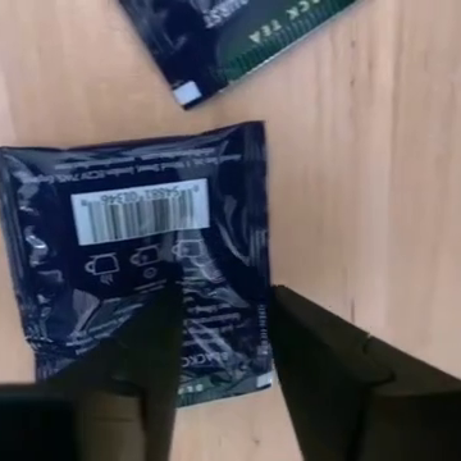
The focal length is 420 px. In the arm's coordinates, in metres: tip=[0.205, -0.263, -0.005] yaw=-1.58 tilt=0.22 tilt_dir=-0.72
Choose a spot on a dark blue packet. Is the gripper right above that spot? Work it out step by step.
Dark blue packet: at (141, 261)
Spot straight below the gripper: (227, 306)
Gap right in the picture ≈ -0.023 m
Gap up in the picture ≈ 0.014 m
Picture right, in the arm's axes = (cos(yaw), sin(yaw)) = (cos(-1.58), sin(-1.58)) = (-0.009, -1.000)
Picture up, in the arm's axes = (-sin(yaw), cos(yaw)) = (1.000, -0.009)
Move = gap right × picture right + gap up × picture up = -0.023 × (-0.009, -1.000) + 0.014 × (1.000, -0.009) = (0.014, 0.023) m
Goal = tip + move = (0.205, -0.263) + (0.014, 0.023) = (0.219, -0.240) m
Distance to move = √(0.014² + 0.023²) = 0.027 m
Lined up (within 0.02 m)? 0.027 ≥ 0.02, so no
